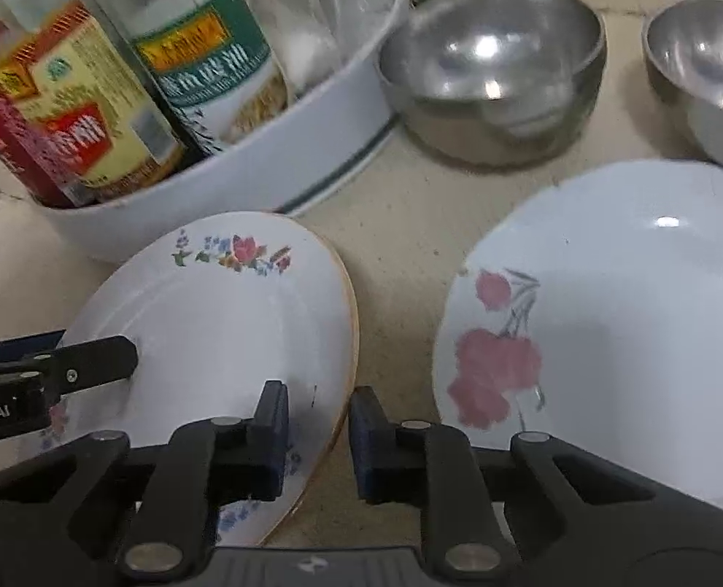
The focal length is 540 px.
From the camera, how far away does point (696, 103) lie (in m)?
0.176

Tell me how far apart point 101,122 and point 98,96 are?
0.013 metres

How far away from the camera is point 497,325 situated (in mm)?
189

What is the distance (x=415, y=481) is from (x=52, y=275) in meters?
0.339

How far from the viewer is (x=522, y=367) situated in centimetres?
17.8

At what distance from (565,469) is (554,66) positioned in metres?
0.222

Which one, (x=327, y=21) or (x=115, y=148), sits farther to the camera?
(x=327, y=21)

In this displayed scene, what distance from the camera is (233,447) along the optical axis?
9.4cm

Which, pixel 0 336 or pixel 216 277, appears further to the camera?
pixel 0 336

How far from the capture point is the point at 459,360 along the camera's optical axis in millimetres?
183

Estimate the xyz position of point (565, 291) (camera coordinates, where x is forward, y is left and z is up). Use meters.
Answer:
(0.193, -0.077, 0.000)

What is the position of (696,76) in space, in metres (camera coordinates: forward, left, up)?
(0.215, -0.170, 0.104)

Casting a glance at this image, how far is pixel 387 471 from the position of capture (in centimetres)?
9.0

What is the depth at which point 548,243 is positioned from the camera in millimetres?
204

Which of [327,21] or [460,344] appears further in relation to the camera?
[327,21]

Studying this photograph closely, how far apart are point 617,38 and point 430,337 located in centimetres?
24.4

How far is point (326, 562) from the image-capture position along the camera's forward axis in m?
0.056

